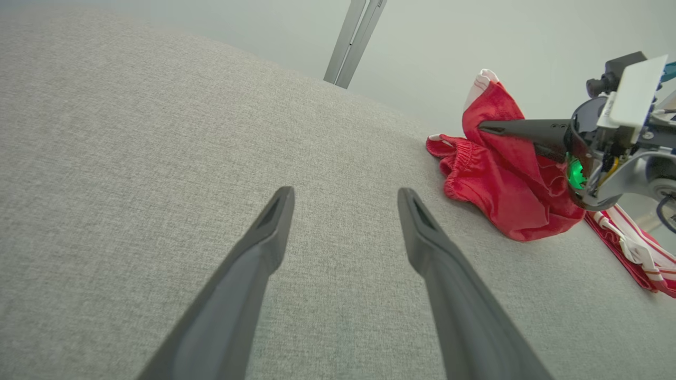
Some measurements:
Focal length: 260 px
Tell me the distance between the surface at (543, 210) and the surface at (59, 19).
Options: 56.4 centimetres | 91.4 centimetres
56.4 centimetres
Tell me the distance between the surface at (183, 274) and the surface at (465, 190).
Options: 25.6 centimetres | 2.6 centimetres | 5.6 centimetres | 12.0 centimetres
25.6 centimetres
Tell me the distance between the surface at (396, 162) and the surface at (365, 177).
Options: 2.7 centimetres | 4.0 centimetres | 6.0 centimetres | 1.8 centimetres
6.0 centimetres
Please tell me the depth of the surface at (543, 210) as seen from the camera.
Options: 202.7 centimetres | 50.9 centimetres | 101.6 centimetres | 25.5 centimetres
25.5 centimetres
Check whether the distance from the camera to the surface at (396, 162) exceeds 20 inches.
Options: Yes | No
No
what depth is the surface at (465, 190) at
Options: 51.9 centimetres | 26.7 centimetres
26.7 centimetres
